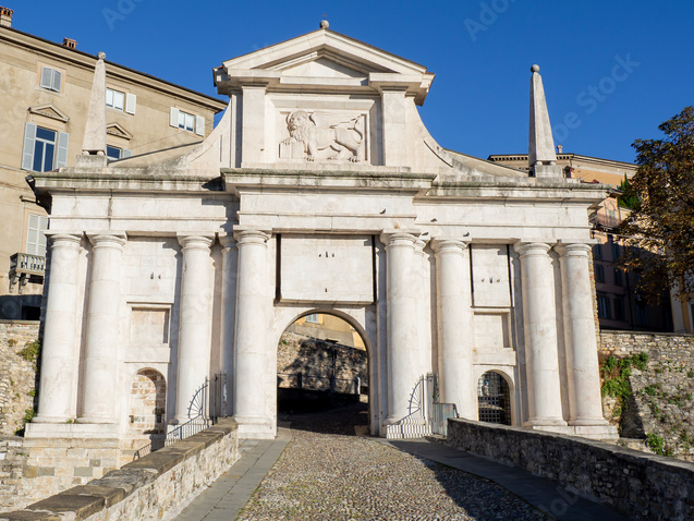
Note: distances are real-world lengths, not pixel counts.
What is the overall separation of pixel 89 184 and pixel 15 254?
905 cm

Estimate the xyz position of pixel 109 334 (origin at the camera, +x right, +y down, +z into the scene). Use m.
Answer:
(-7.47, 2.32, 21.25)

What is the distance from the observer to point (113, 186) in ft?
71.6

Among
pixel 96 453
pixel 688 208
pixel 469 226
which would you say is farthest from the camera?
pixel 688 208

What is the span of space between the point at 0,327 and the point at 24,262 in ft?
25.5

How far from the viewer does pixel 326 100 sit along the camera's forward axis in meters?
23.8

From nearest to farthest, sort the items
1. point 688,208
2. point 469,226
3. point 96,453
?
point 96,453
point 469,226
point 688,208

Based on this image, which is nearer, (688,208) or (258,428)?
(258,428)

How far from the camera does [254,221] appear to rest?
21473 millimetres

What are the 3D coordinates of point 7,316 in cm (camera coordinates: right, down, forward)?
(-1441, 238, 2822)

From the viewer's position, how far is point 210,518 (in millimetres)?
8399

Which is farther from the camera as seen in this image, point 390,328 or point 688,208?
point 688,208

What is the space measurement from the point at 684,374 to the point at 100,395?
62.2 ft

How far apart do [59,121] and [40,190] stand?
36.9 ft

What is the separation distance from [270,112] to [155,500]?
17817 millimetres

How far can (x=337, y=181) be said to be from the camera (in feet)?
71.7

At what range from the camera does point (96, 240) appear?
21.7 meters

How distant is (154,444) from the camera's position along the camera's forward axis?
21.2 meters

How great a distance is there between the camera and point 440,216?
2316cm

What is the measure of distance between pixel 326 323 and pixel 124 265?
27.6 metres

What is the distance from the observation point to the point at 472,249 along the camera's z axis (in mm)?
23705

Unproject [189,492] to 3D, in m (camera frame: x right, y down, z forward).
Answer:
(-2.16, 3.17, 9.32)
